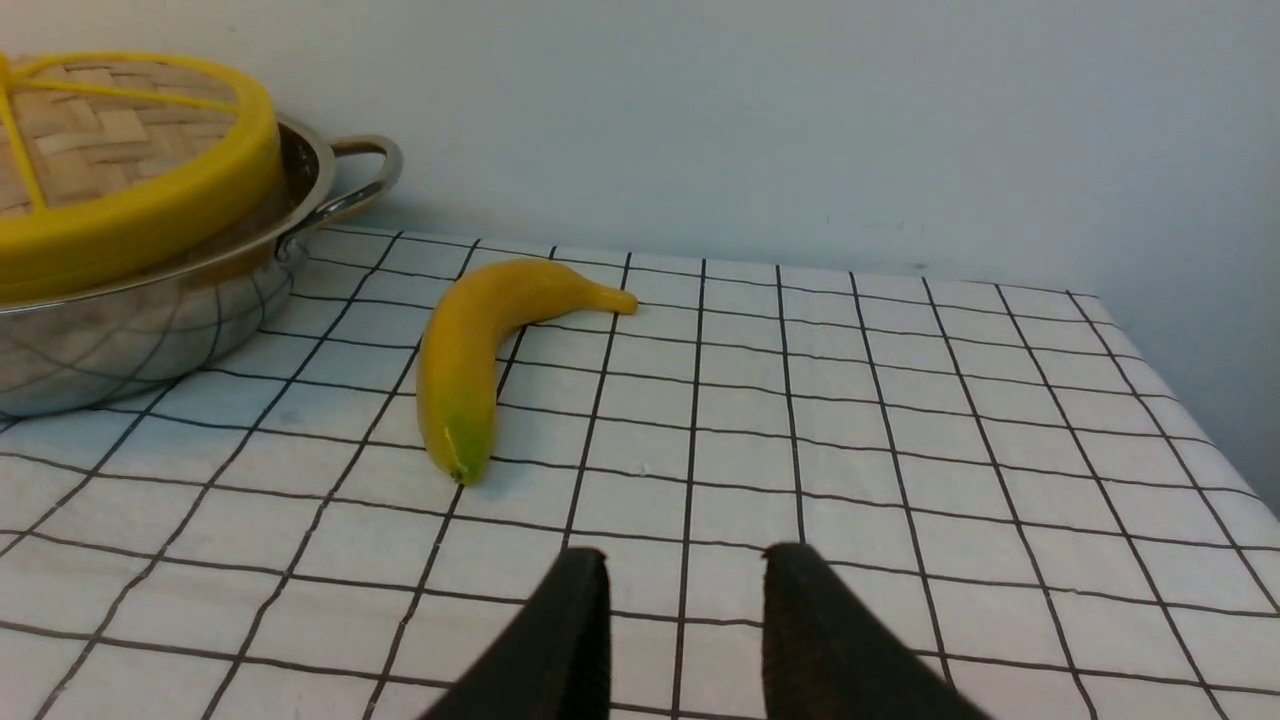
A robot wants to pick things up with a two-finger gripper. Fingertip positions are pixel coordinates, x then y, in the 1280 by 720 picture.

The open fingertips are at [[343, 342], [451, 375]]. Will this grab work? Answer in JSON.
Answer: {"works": false, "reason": "finger_hits_object"}

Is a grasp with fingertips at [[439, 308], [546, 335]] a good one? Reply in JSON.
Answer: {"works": true}

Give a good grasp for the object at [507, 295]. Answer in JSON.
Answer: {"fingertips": [[419, 331], [524, 362]]}

